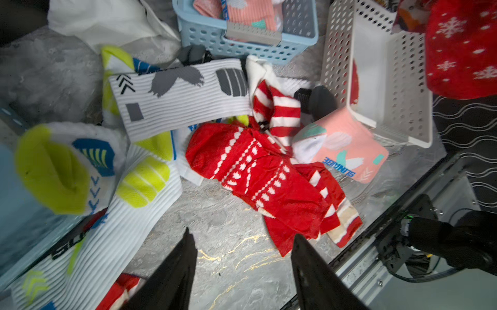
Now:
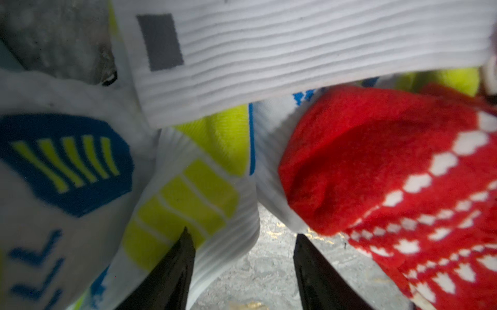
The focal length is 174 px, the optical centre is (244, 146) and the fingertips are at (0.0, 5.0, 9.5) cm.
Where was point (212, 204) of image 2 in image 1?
[159, 174]
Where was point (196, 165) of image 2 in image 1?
[150, 158]
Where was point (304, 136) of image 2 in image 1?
[194, 141]
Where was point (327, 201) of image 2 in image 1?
[204, 163]
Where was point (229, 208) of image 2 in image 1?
[166, 176]
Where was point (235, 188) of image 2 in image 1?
[168, 166]
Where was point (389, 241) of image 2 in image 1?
[230, 175]
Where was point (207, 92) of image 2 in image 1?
[154, 127]
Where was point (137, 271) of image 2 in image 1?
[126, 204]
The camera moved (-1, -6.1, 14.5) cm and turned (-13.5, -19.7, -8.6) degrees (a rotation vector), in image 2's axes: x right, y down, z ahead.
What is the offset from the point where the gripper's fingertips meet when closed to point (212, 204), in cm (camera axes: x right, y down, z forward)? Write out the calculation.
Match in image 1: (159, 174)
Lens distortion: small
With the camera's turn undone = (159, 174) rotated by (13.5, 19.7, 8.6) degrees = (225, 124)
Shift in y = 124 - 204 = -80 px
Pixels from centre = 124 - 146 = -22 px
Depth = (focal length * move down - pixels from centre * move ahead) / shift = (174 * (-6.1) - (-22) * 14.5) / (-80) = (-1061.4 - (-319)) / (-80) = -742.4 / (-80) = 9.3 cm
Right of the camera: about -1.7 cm
Down from the camera: about 2.9 cm
From the fingertips = (right, down, depth) - fingertips = (-1.7, 2.9, 9.3) - (0.0, 5.0, 9.5) = (-1.7, -2.1, -0.2) cm
Between the fingers? no
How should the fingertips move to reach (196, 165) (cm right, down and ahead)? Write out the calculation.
Match in image 1: (150, 158)
Lens distortion: small
With the camera's turn undone = (150, 158) rotated by (13.5, 19.7, 8.6) degrees = (219, 109)
Shift in y = 109 - 165 = -56 px
Pixels from centre = 109 - 146 = -37 px
Depth = (focal length * move down - pixels from centre * move ahead) / shift = (174 * (-6.1) - (-37) * 14.5) / (-56) = (-1061.4 - (-536.5)) / (-56) = -524.9 / (-56) = 9.4 cm
Right of the camera = (x - centre x) * depth / focal length = (196 - 244) * 9.4 / 174 = -2.6 cm
Down from the camera = (y - centre y) * depth / focal length = (165 - 146) * 9.4 / 174 = 1.0 cm
From the fingertips = (right, down, depth) - fingertips = (-2.6, 1.0, 9.4) - (0.0, 5.0, 9.5) = (-2.6, -4.0, -0.1) cm
Between the fingers? no
